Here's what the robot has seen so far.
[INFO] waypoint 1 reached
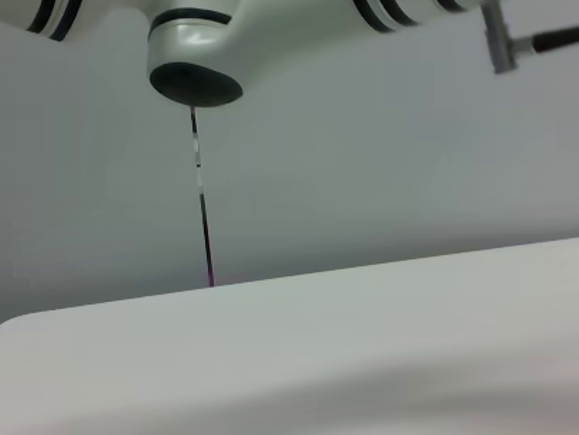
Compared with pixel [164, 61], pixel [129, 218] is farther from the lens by 30.0 centimeters.
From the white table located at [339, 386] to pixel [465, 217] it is 30.8 centimeters.
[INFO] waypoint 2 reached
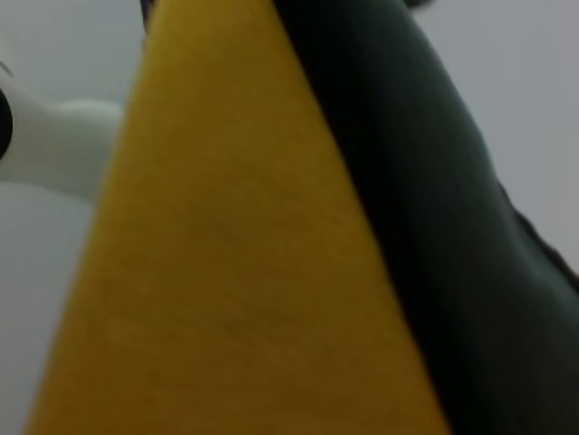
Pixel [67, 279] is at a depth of 73.3 centimeters.
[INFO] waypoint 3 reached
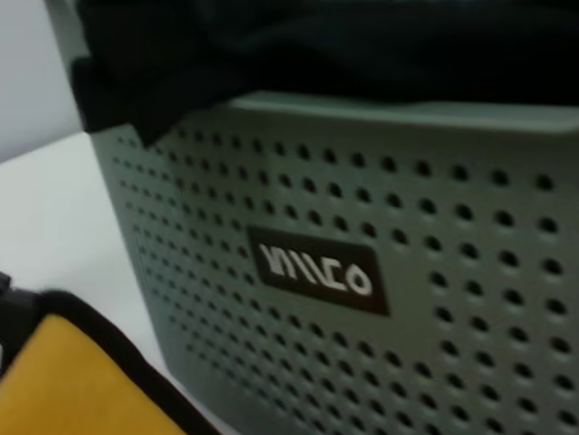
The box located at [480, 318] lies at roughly 21.8 centimeters from the camera.
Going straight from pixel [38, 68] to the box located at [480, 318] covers 71.5 centimeters.
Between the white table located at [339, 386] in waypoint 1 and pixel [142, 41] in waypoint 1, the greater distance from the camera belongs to pixel [142, 41] in waypoint 1.
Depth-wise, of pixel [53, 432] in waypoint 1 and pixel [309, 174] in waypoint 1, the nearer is pixel [53, 432] in waypoint 1.
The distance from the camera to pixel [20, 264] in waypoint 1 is 73.8 centimeters.
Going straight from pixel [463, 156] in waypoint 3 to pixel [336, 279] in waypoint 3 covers 6.9 centimeters.
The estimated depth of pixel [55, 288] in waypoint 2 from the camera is 73.3 centimeters.
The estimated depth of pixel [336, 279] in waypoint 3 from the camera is 25.2 centimeters.
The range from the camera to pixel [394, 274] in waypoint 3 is 23.2 centimeters.
